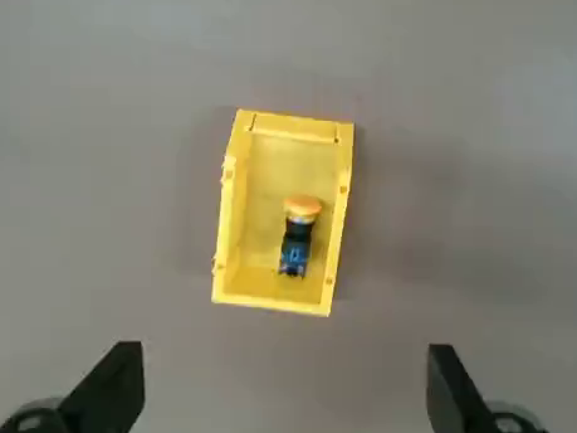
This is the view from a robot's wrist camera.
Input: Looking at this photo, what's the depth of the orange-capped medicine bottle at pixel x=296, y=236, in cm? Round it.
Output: Measured from the camera, the orange-capped medicine bottle at pixel x=296, y=236 is 50 centimetres away.
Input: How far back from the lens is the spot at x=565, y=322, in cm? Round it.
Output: Seen from the camera, the spot at x=565, y=322 lies at a depth of 54 centimetres.
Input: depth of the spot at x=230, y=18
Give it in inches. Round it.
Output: The distance from the camera to the spot at x=230, y=18 is 19 inches.
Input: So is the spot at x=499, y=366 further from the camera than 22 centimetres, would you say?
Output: Yes.
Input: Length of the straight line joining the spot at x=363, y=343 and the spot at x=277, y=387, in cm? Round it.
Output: The segment joining the spot at x=363, y=343 and the spot at x=277, y=387 has a length of 12 centimetres.
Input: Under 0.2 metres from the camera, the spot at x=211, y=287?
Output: No.
